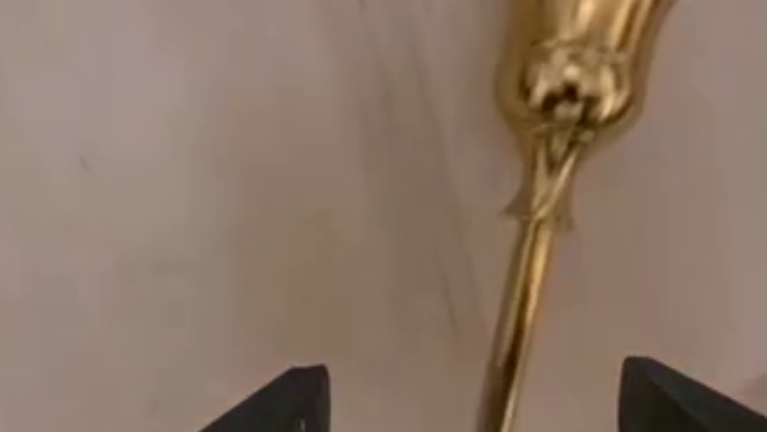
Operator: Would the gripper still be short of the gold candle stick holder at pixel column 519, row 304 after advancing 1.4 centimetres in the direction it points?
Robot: yep
